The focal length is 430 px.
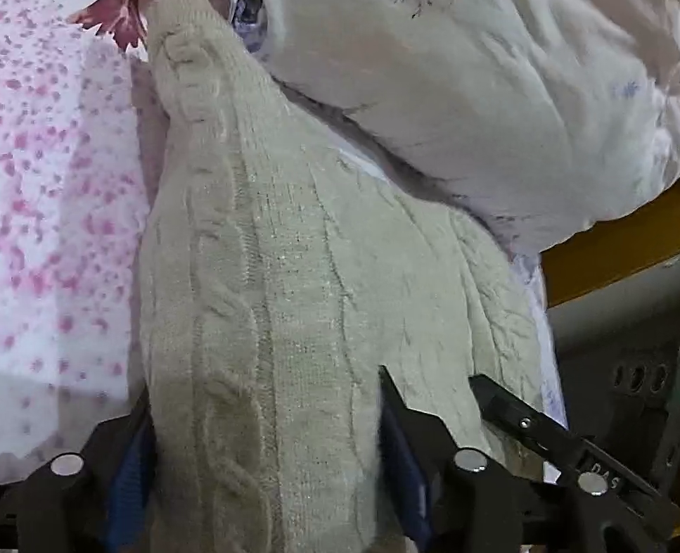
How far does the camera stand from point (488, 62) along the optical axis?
0.705 feet

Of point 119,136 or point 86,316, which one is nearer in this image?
point 86,316

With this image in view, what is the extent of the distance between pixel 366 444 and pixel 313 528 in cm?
2.2

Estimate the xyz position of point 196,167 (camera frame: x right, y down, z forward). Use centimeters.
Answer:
(-3.7, -2.9, 10.7)

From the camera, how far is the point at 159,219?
10.9cm

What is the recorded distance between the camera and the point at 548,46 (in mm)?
214

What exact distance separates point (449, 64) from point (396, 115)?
4.9cm

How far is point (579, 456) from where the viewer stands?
154 mm

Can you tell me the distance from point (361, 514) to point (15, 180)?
128mm

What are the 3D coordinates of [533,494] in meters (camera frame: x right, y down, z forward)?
(0.043, 0.046, 0.078)

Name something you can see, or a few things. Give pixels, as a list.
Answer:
- dark box [659,396]
- beige cable-knit sweater [272,262]

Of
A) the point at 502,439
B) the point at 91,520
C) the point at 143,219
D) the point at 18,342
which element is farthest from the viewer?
the point at 502,439

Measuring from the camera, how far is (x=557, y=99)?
0.245 metres

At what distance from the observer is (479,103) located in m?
0.238

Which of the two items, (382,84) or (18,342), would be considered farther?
(382,84)

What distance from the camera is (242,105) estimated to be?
11.4 cm

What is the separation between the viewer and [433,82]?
224 mm

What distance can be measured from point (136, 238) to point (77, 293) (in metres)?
0.028
